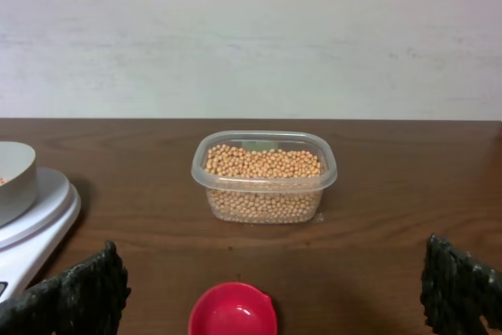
Operator: Suppose you drive the end effector forward by 300mm. Would you still come up short of the scale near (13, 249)?
Robot: No.
Operator: Suppose you drive the end effector forward by 200mm. Would you still come up short of the scoop near (231, 311)?
Robot: No.
Operator: Suppose you drive the end effector forward by 500mm. Would you still come up short of the bowl near (3, 158)?
Robot: No.
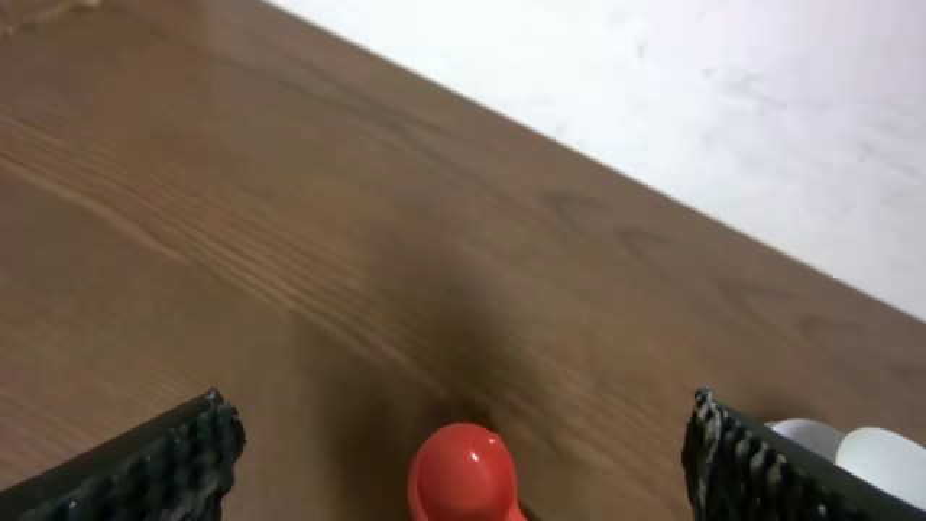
Operator: Suppose you drive the end effector forward by 60mm. Would you still come up short of the red scoop?
Robot: Yes.
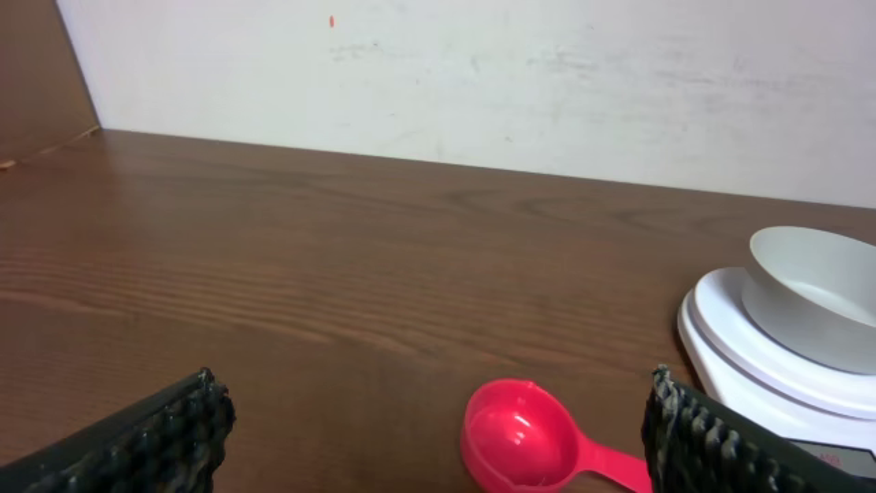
Operator: Suppose you drive the end effector forward by 200mm. Would you still come up short of the scale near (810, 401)?
Robot: No.
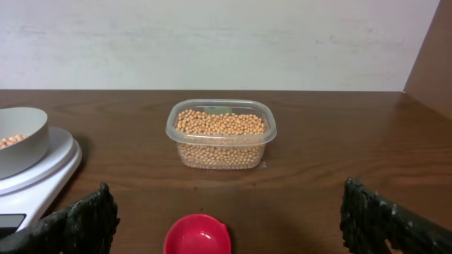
Operator: Suppose you drive the end effector forward by 40mm. Would you still come up short of the scoop near (196, 236)?
Robot: Yes.
